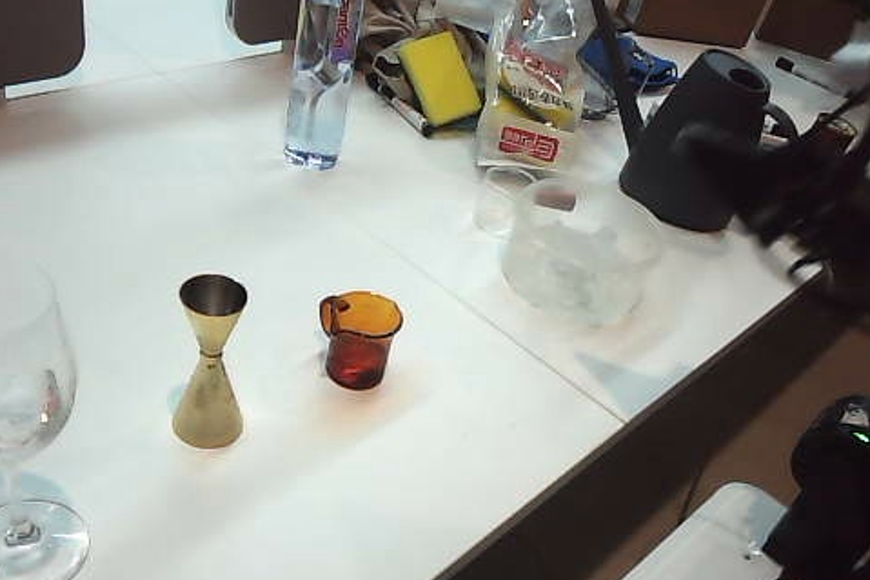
**Question:** With fake shallow focus locked on the nearest part of the scene, which of the amber cup or the yellow sponge would look softer? Return JSON.
**Answer:** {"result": "the yellow sponge"}

**Question:** Counting items across the picture from one side, which side, right or left, should you count from for the yellow sponge to be counted before the jigger? Return JSON.
**Answer:** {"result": "right"}

**Question:** Moving the center of a region of interest from the jigger over to the yellow sponge, is the horizontal move to the left or right? Return JSON.
**Answer:** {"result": "right"}

**Question:** If you crop this photo from the top edge downward, is the bottle located at 316,97 the last of the two to be cut away, compared with the jigger? Return JSON.
**Answer:** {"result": "no"}

